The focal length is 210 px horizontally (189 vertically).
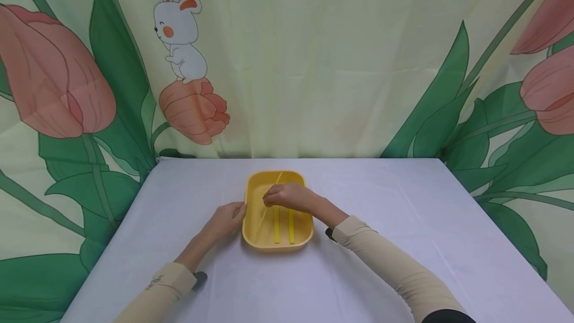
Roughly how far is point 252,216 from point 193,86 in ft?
1.406

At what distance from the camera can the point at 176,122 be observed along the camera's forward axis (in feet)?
2.065

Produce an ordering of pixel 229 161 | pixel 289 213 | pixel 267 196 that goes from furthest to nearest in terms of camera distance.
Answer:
1. pixel 229 161
2. pixel 289 213
3. pixel 267 196

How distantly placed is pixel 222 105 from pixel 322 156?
0.399m

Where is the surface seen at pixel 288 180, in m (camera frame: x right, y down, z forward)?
(0.012, 0.056, 0.584)

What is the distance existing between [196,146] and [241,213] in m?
0.380

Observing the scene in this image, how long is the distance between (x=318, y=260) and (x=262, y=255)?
132mm

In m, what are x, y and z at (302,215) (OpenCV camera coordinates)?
(0.049, 0.161, 0.567)

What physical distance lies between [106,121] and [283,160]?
51.5cm

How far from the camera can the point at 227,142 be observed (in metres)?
0.748

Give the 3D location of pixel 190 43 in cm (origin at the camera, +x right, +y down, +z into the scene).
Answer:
(-22.9, -32.0, 51.3)

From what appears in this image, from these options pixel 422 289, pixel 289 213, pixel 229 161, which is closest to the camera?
pixel 422 289

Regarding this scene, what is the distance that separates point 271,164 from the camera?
73.8 centimetres

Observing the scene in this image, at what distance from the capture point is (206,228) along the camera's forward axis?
17.41 inches

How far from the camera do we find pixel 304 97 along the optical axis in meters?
0.595

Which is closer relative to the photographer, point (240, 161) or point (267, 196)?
point (267, 196)

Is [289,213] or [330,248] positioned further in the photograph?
[289,213]

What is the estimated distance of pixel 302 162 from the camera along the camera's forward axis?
2.468 ft

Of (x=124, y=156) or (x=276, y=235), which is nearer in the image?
(x=276, y=235)

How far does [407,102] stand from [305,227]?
0.496 meters

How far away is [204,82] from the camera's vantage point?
58.8 cm

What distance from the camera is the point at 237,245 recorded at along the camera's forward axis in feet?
1.677

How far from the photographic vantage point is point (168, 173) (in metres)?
0.678
